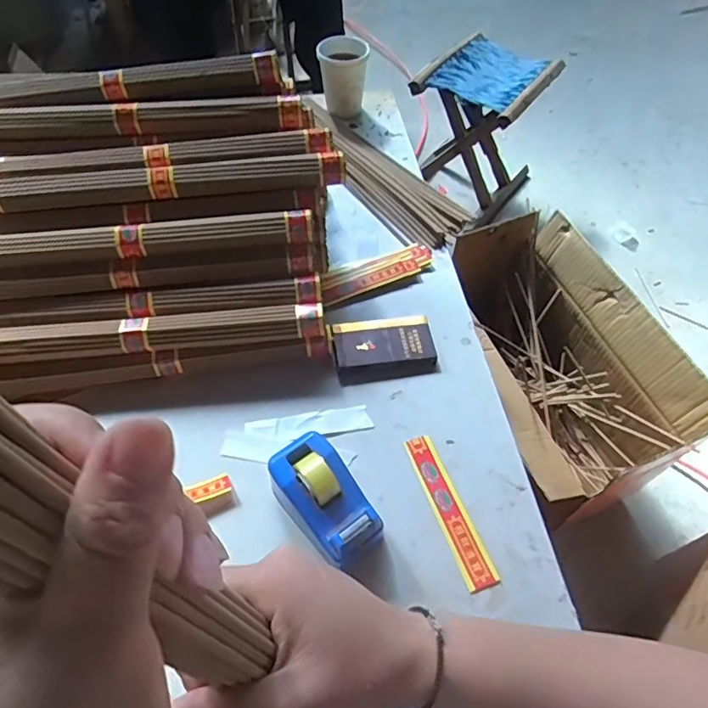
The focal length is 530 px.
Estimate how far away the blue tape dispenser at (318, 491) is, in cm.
42.8
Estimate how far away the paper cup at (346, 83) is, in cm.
76.5
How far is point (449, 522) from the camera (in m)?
0.45
